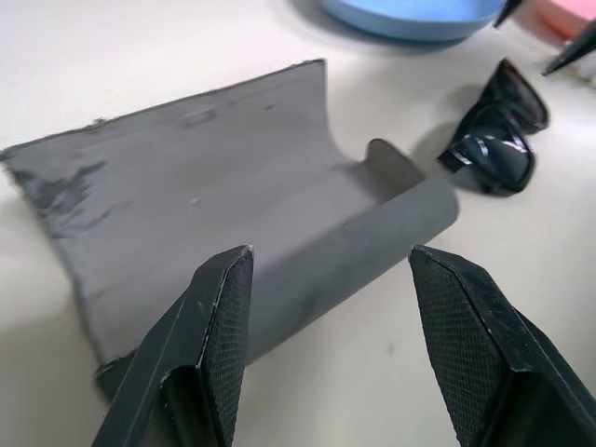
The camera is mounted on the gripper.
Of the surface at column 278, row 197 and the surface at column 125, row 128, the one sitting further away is the surface at column 278, row 197.
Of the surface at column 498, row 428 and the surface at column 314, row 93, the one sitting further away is the surface at column 314, row 93.
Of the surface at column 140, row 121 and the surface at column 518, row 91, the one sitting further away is the surface at column 518, row 91.
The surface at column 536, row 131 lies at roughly twenty-two centimetres from the camera.
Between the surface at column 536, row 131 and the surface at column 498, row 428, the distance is twenty-one centimetres.
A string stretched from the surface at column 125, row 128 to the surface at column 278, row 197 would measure seven centimetres.
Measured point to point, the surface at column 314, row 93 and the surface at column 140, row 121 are nine centimetres apart.
